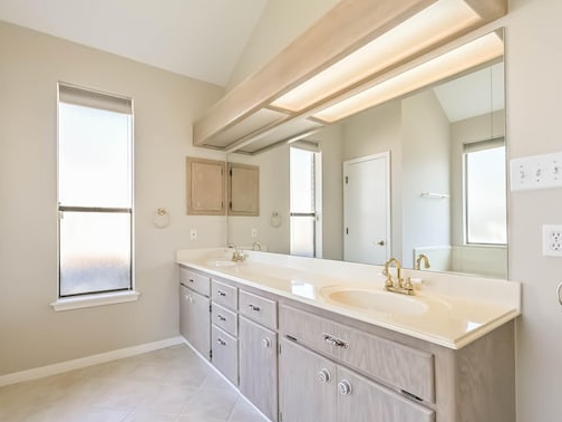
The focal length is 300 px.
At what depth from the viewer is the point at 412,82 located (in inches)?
66.8

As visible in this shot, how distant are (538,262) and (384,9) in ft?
3.91

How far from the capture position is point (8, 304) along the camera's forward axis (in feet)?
6.87

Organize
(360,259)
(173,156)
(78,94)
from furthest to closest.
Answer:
(173,156) > (78,94) > (360,259)

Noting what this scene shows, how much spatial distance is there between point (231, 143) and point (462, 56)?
212 centimetres

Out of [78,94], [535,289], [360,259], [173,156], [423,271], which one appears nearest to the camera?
[535,289]

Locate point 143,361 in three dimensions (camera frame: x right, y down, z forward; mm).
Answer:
(-1218, 1323, 2526)

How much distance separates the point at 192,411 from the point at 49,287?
59.6 inches

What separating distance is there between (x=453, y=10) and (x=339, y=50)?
0.48 m

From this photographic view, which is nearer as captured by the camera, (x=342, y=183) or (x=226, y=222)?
(x=342, y=183)

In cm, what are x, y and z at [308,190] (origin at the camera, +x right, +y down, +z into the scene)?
(20, -15, 232)

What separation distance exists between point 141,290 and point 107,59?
2.11 meters

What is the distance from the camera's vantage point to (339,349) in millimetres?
1271

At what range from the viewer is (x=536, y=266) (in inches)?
48.3

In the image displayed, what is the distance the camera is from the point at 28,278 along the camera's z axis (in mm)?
2184

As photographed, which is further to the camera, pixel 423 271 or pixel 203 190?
pixel 203 190

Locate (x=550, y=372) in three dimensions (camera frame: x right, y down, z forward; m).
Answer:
(1.00, 0.60, 1.18)

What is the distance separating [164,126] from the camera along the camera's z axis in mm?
2925

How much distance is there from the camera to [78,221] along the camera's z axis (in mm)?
2473

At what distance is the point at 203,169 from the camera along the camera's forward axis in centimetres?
314

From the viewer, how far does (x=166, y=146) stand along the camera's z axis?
2.93 metres

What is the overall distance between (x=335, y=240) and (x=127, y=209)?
75.3 inches

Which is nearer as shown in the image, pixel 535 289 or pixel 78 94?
pixel 535 289
